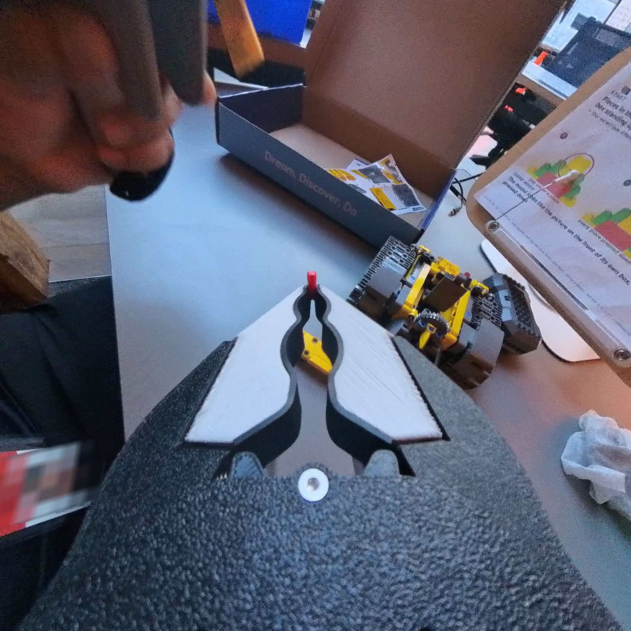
[request] What distance is the surface at (589, 135) from the camera at?
a) 538 mm
b) 299 mm
[reply] b
[request] 300 mm: is the surface at (142, 315) farther than that from the camera?
a) Yes
b) No
[reply] b
[request] Under 890 mm from the camera, the surface at (432, 178)?
a) No
b) Yes
[reply] b
[request] Is the surface at (396, 384) nearer the camera than the surface at (8, 596), or is it the reverse?
a) the surface at (8, 596)
b) the surface at (396, 384)
[reply] b
[request] For this image, determine the depth of the surface at (194, 99).
a) 134 mm
b) 243 mm
c) 74 mm
d) 41 mm
[reply] a
